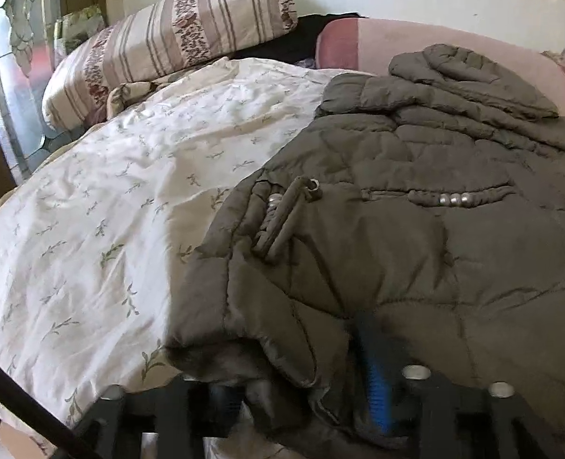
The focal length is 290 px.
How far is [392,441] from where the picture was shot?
6.9cm

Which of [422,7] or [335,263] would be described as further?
[422,7]

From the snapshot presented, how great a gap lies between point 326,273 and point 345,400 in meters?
0.06

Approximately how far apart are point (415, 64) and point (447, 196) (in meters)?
0.31

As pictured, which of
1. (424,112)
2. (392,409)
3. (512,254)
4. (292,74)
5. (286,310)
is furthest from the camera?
(292,74)

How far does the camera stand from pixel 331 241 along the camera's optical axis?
5.43 inches

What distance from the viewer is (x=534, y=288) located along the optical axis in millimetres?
101

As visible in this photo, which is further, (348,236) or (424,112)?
(424,112)

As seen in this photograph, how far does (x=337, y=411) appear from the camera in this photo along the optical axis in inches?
3.07

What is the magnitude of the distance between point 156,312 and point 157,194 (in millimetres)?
126

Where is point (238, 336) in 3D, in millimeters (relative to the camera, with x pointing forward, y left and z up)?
(87, 14, -34)

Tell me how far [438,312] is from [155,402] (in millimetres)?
112

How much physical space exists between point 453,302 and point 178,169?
0.833ft

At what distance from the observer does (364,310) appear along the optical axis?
0.11 m

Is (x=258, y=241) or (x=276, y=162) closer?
(x=258, y=241)

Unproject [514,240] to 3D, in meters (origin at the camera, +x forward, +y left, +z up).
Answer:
(0.132, -0.137, -0.005)

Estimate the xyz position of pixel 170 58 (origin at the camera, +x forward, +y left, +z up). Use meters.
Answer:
(0.613, 0.294, 0.440)

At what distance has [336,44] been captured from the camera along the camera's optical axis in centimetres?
61.7

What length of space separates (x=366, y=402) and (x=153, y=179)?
276mm

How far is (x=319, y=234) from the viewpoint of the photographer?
0.14 meters

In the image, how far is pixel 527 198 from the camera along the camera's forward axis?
0.538 ft

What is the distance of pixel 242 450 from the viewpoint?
80mm

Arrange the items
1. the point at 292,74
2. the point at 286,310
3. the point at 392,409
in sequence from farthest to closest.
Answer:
the point at 292,74, the point at 286,310, the point at 392,409
